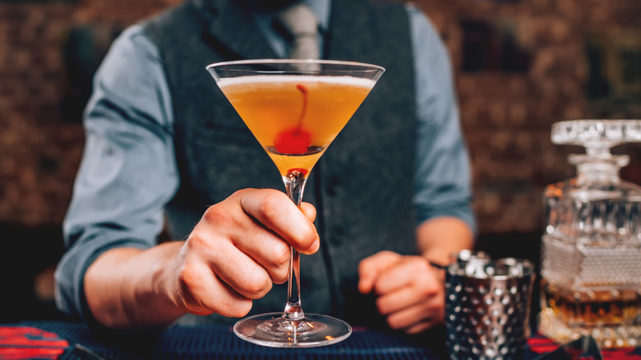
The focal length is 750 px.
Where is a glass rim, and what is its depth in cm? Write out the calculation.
Position in the image: (293, 62)
Endpoints: (205, 66), (384, 68)
Apparent size = √((384 - 205)² + (68 - 66)²) = 179 px
Physical size ≈ 11.4 cm
Depth = focal length · physical size / apparent size = 750 · 11.4 / 179 = 47.8 cm
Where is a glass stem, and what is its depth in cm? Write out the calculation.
Position in the image: (294, 258)
Endpoints: (294, 169), (294, 320)
Apparent size = 320 - 169 = 151 px
Physical size ≈ 10.3 cm
Depth = focal length · physical size / apparent size = 750 · 10.3 / 151 = 51.2 cm
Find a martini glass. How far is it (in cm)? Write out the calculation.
Position in the image: (295, 150)
Endpoints: (292, 345), (295, 62)
Apparent size = √((295 - 292)² + (345 - 62)²) = 283 px
Physical size ≈ 19.0 cm
Depth = focal length · physical size / apparent size = 750 · 19.0 / 283 = 50.4 cm
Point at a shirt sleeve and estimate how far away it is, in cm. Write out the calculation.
Position in the image: (119, 163)
Endpoints: (85, 316), (141, 28)
Apparent size = √((141 - 85)² + (316 - 28)²) = 293 px
Physical size ≈ 28.5 cm
Depth = focal length · physical size / apparent size = 750 · 28.5 / 293 = 73.0 cm
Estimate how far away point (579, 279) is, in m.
0.59
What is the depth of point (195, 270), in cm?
47.1
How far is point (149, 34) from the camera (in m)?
0.75
